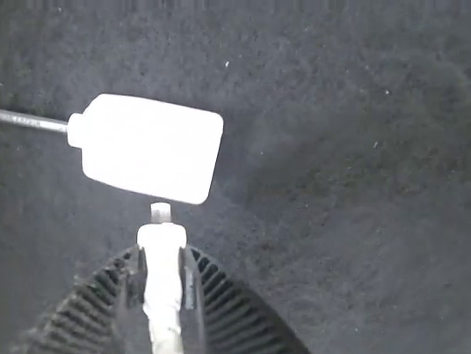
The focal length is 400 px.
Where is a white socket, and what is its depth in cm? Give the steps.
Location: (148, 148)
Opposite edges: (67, 130), (216, 161)
Size in pixels = √((216 - 67)² + (161 - 130)²) = 152 px
Physical size ≈ 5.7 cm
Distance from the camera = focal length · physical size / size in pixels = 400 · 5.7 / 152 = 15.0 cm
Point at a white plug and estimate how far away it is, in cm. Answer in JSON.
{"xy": [162, 274], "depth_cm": 12.4}
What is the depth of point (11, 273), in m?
0.21
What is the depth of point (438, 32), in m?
0.13
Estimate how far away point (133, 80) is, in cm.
14.8
